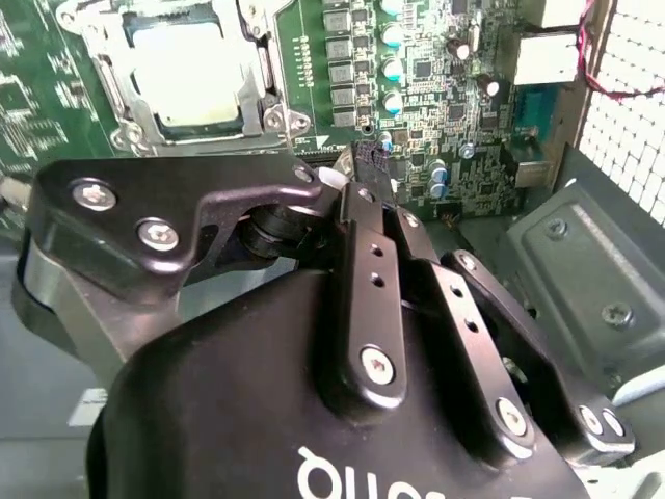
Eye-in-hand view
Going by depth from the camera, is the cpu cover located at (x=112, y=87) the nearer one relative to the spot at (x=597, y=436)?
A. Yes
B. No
B. No
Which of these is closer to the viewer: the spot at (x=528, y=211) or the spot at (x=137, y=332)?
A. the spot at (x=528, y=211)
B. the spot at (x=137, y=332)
B. the spot at (x=137, y=332)
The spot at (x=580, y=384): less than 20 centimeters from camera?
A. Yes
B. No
A. Yes
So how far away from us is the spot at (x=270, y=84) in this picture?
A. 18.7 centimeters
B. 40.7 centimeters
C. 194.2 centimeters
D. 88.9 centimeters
A. 18.7 centimeters
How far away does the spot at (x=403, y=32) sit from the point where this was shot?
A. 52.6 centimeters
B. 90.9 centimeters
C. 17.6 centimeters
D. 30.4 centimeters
C. 17.6 centimeters
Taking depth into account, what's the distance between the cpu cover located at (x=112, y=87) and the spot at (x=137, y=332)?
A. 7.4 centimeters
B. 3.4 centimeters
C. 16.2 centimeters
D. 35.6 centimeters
C. 16.2 centimeters
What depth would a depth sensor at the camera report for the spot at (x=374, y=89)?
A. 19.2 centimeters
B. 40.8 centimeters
A. 19.2 centimeters
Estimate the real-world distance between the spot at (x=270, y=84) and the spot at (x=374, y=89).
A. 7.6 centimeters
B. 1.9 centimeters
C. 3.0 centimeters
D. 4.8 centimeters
D. 4.8 centimeters
